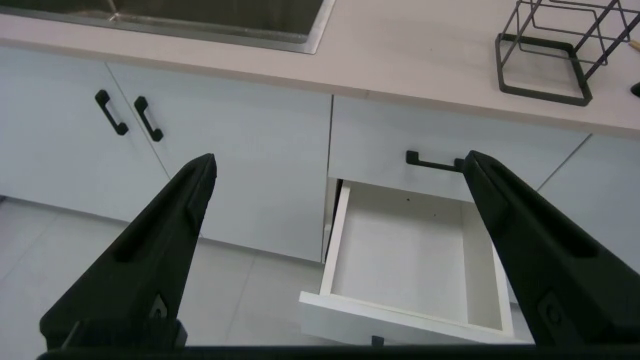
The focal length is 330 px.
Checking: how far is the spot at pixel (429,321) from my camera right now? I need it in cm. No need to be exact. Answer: 49 cm.
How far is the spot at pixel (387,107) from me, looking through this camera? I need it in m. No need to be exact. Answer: 0.47 m.
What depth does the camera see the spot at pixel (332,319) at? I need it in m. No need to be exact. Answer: 0.54 m.
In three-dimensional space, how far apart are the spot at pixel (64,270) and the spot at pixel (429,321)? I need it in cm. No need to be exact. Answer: 110 cm.
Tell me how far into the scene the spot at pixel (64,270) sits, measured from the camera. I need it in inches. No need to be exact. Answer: 40 in.
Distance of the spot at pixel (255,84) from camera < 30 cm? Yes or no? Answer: No.
